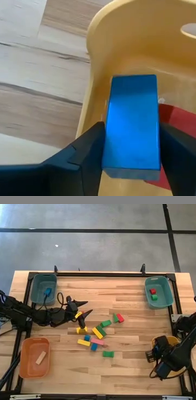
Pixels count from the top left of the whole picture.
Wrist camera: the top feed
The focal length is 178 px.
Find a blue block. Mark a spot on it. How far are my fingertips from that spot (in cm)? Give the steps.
Where the fingertips would meet: pixel (133, 128), depth ≈ 10.9 cm
Blue block: pixel (132, 128), depth ≈ 9.2 cm
Ahead = object depth − fingertip depth = 9.2 − 10.9 = -1.7 cm
Right of the fingertips ≈ -0.2 cm
Down from the fingertips ≈ -0.3 cm
Distance = √(ahead² + right² + down²) = √((-1.7)² + (-0.2)² + (-0.3)²) = 1.7 cm
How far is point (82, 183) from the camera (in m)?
0.060
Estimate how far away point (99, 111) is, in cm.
15.1
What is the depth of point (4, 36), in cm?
14.9
